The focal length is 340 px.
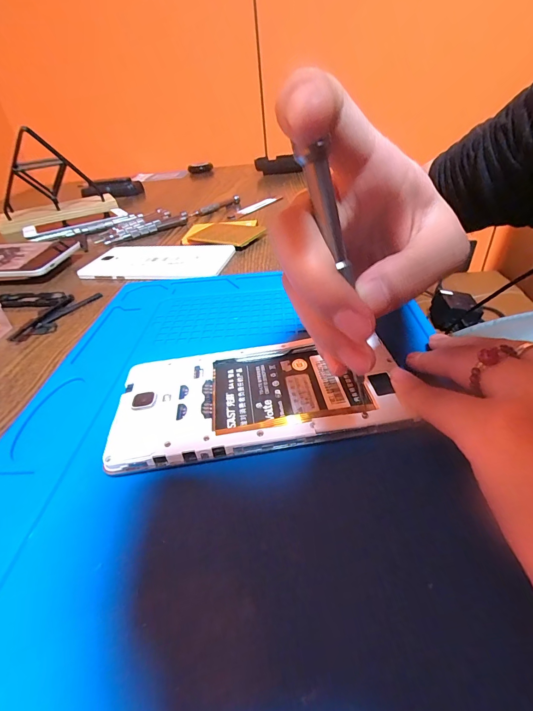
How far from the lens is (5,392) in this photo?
0.202 metres

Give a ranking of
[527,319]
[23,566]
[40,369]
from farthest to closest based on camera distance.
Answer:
[527,319] → [40,369] → [23,566]

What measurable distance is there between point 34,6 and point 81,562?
0.414m

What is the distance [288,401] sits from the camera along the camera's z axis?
0.546 feet

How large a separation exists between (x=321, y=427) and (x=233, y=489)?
4.4 centimetres

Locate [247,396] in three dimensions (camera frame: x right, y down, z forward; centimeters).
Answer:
(-0.9, 2.0, 17.1)

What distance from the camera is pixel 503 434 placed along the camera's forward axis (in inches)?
3.77

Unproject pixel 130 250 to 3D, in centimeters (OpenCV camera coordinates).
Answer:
(-14.6, -11.4, 37.0)

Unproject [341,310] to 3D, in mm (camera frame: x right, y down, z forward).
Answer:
(23, -14, 106)

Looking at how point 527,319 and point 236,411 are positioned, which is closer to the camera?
point 236,411

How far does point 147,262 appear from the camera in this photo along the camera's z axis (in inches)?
13.17

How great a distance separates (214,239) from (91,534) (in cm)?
30.9

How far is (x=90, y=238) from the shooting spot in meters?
0.460

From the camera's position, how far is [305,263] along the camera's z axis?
106 mm

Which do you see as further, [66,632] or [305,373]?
[305,373]

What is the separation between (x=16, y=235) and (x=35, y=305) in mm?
307

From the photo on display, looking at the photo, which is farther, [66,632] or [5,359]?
[5,359]

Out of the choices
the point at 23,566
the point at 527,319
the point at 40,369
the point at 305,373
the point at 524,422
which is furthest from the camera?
the point at 527,319

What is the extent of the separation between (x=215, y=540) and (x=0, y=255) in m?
0.389

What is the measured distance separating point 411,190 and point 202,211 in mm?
404

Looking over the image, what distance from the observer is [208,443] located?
0.145 meters

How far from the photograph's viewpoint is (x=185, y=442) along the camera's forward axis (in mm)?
146

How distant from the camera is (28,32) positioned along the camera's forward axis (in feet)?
1.041
